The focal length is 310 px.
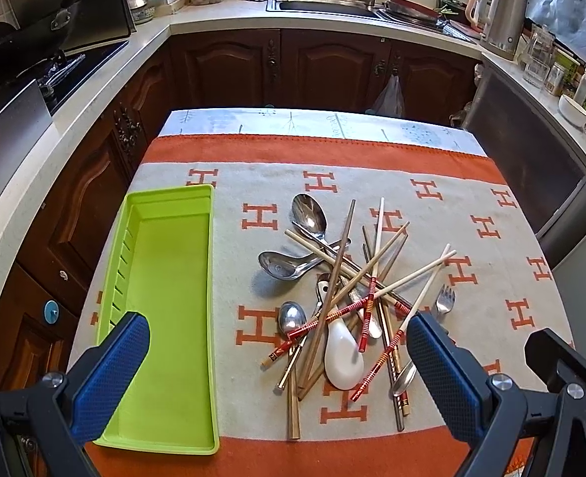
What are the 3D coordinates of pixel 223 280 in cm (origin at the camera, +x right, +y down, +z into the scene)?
(-7.9, 4.9, 34.1)

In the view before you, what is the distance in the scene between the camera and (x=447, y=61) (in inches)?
33.52

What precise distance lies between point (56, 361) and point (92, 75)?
576 mm

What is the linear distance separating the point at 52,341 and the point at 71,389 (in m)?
0.446

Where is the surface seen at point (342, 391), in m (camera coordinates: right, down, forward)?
(0.050, 0.151, 0.275)

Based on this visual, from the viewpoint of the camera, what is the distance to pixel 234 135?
1.655 feet

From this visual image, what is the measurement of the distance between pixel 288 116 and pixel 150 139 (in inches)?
16.69

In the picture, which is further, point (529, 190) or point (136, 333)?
point (529, 190)

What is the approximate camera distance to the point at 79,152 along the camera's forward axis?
0.420 m

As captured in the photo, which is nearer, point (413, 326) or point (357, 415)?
point (413, 326)

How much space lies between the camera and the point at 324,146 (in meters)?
0.500

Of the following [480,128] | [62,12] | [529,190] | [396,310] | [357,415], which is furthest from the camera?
[480,128]

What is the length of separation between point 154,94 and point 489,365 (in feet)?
3.140

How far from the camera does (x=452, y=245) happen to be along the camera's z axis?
0.390 m

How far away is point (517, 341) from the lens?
30.4 centimetres

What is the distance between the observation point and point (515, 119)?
28.49 inches

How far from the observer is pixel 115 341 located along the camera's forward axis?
0.085 meters

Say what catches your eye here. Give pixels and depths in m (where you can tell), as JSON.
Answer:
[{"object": "sink", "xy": [326, 8]}, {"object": "white ceramic spoon", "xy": [344, 357], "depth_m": 0.279}, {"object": "wok", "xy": [23, 51]}, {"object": "lime green utensil tray", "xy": [167, 290], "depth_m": 0.325}, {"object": "kettle", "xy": [503, 16]}]
